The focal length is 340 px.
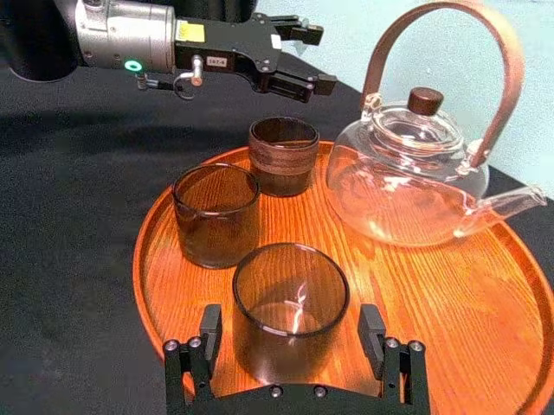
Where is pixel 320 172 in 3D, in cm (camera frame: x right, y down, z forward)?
(4.8, -4.7, 39.4)

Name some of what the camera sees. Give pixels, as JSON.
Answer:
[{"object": "glass", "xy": [291, 311]}]

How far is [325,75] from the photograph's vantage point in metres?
0.319

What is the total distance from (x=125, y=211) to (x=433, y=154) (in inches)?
10.99

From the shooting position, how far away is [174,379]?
0.459 ft

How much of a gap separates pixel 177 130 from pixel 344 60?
377mm

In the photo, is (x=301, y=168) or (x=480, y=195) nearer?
(x=480, y=195)

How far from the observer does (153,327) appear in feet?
0.710

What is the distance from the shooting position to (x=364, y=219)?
0.981 ft

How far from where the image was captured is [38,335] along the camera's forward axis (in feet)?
0.733

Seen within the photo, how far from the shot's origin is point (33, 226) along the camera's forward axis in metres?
0.303

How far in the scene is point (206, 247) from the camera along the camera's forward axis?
25.7 centimetres

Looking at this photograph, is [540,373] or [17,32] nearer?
[540,373]

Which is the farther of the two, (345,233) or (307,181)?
(307,181)

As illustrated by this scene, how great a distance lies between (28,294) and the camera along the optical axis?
0.248 metres

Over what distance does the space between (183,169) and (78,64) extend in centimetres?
14.0

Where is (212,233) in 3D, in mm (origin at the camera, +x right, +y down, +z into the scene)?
(-48, 15, 248)

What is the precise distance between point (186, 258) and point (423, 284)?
19.3 cm
